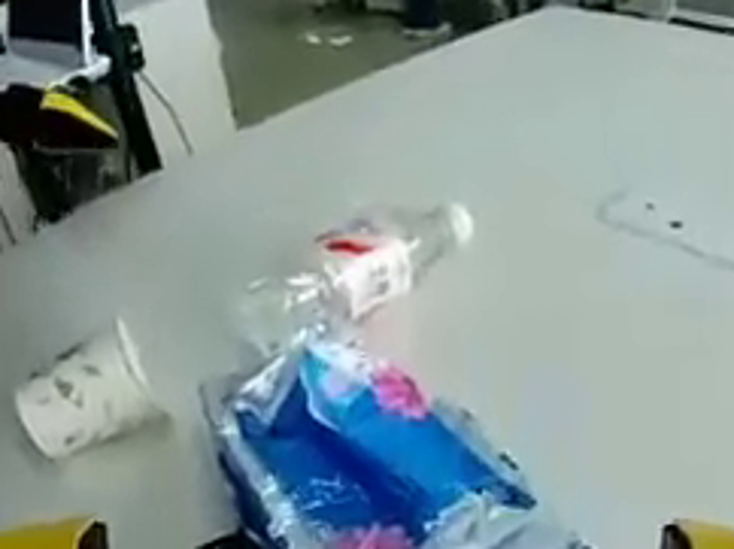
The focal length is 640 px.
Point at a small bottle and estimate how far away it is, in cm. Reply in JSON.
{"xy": [359, 265], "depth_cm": 40.8}
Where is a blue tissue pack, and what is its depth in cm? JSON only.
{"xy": [374, 489], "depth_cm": 25.6}
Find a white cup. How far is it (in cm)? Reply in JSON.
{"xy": [89, 398], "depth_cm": 33.3}
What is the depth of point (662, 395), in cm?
33.2
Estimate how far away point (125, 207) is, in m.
0.638
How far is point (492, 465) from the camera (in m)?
0.301
